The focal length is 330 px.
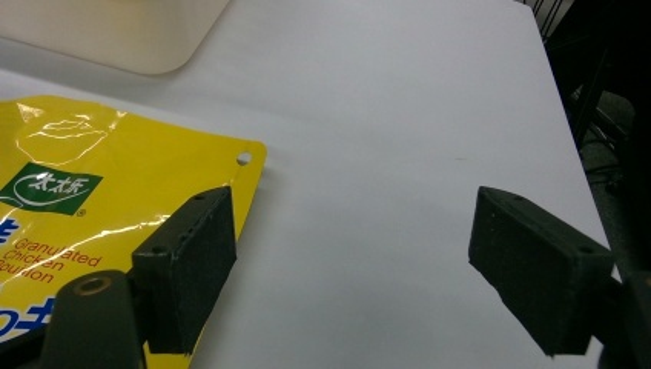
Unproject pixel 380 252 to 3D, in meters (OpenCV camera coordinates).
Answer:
(0.024, 0.030, 0.146)

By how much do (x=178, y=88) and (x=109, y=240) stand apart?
9.2 cm

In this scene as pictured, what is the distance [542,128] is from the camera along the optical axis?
212mm

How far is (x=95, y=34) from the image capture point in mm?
150

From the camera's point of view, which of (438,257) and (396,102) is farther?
(396,102)

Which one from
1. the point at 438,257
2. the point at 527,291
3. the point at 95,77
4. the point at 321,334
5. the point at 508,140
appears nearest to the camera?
the point at 527,291

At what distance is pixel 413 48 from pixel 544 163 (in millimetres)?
113

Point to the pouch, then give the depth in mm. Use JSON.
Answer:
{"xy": [115, 185], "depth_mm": 131}

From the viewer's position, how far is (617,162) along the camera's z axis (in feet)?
3.582

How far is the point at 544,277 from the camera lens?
70 millimetres

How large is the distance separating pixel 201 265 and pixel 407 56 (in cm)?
20.4

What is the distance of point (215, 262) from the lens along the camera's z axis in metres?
0.081

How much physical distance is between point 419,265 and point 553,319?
7.8cm

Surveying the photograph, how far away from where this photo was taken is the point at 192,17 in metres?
0.167

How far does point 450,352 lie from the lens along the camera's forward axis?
0.419ft

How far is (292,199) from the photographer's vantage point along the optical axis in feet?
0.503

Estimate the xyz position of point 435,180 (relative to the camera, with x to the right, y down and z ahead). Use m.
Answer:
(0.057, -0.002, 0.173)

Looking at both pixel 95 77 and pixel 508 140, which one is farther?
pixel 508 140
